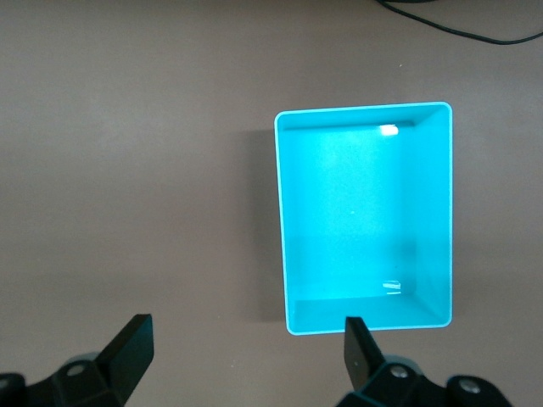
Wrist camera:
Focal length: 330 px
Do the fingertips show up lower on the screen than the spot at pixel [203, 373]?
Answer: no
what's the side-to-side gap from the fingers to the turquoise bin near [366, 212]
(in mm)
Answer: right: 169
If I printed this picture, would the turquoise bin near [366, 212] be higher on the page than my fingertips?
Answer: yes
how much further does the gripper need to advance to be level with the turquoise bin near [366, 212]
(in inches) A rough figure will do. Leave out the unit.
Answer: 15
